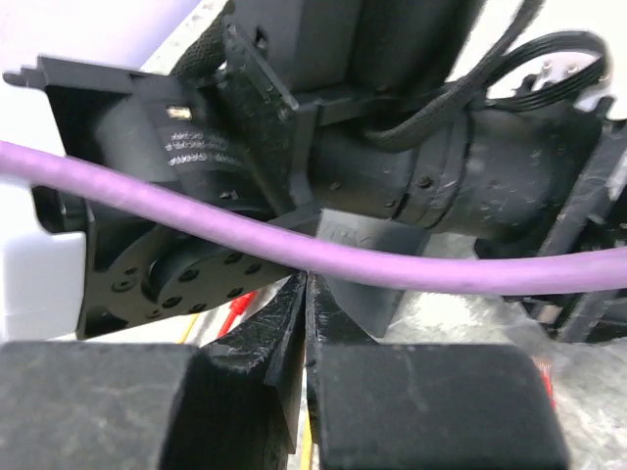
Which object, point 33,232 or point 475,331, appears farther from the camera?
point 475,331

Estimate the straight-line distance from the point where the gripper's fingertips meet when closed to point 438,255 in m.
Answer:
0.141

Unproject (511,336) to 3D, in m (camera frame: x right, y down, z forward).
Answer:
(0.117, 0.063, 0.234)

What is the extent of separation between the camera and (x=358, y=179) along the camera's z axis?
141 millimetres

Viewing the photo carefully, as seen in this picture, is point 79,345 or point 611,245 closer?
point 79,345

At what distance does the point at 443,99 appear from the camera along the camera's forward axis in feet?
0.370

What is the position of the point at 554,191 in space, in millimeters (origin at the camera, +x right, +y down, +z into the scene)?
(89, -16, 145)

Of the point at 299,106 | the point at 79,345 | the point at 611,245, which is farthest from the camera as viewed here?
the point at 611,245

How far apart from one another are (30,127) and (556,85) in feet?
0.565

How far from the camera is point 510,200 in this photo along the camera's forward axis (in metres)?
0.148

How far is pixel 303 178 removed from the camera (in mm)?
121

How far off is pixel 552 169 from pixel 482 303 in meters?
0.122

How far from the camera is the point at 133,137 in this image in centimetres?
10.6

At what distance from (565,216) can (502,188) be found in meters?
0.024

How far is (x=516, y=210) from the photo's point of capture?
0.492 ft

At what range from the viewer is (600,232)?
0.138 meters

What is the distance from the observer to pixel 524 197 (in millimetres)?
147

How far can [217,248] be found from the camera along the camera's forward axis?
0.108 metres

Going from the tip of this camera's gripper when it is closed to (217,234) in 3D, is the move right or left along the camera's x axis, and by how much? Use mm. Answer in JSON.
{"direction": "left", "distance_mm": 19}

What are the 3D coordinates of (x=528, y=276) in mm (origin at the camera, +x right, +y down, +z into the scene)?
(45, 10, 83)

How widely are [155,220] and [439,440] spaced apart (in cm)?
7.8

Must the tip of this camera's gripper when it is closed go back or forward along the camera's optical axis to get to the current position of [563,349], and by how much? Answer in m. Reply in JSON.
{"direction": "forward", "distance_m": 0.074}

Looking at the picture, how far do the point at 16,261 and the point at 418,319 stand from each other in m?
0.222

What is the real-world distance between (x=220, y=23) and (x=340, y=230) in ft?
0.599

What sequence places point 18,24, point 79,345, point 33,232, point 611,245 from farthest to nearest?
point 18,24
point 611,245
point 33,232
point 79,345

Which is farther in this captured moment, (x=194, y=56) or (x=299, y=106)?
(x=194, y=56)

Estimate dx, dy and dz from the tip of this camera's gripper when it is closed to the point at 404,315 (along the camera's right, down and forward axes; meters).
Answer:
(0.061, 0.037, 0.109)
